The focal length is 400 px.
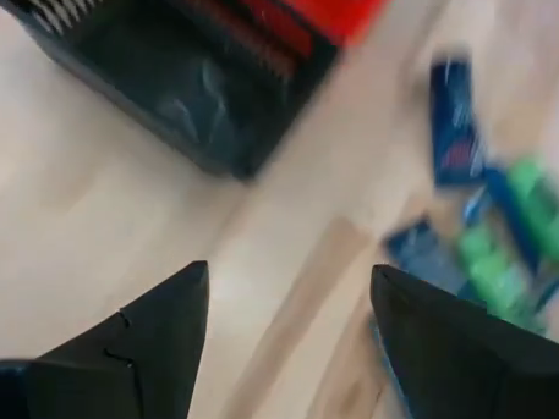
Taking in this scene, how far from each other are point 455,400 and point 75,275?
182 millimetres

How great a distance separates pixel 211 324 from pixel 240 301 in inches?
0.81

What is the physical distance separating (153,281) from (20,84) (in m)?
0.128

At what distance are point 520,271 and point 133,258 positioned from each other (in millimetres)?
269

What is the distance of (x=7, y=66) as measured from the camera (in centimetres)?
20.3

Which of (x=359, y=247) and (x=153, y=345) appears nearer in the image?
(x=153, y=345)

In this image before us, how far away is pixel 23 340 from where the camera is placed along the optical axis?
18.0 centimetres

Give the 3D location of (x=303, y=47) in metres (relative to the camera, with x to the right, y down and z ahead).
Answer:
(0.014, -0.099, 0.241)

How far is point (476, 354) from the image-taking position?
0.216ft

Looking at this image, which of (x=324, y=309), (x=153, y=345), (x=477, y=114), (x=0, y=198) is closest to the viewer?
(x=153, y=345)

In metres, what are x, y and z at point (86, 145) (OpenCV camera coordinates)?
(-0.106, -0.035, 0.210)

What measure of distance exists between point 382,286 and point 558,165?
32.6 cm

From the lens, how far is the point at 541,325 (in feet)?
0.964

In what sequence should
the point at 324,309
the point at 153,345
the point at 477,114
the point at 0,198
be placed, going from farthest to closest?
the point at 477,114, the point at 324,309, the point at 0,198, the point at 153,345

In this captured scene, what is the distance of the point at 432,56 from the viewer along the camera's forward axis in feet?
1.052

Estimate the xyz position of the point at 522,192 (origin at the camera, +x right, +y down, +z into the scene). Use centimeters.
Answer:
(18.6, -1.3, 31.4)

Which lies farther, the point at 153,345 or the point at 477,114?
the point at 477,114

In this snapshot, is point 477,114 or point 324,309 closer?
point 324,309

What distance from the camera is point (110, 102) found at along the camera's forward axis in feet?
0.720

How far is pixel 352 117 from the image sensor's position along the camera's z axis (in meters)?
0.279

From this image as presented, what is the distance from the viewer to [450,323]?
0.072 m

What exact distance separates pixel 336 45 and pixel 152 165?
0.126m

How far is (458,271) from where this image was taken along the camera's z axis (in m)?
0.275
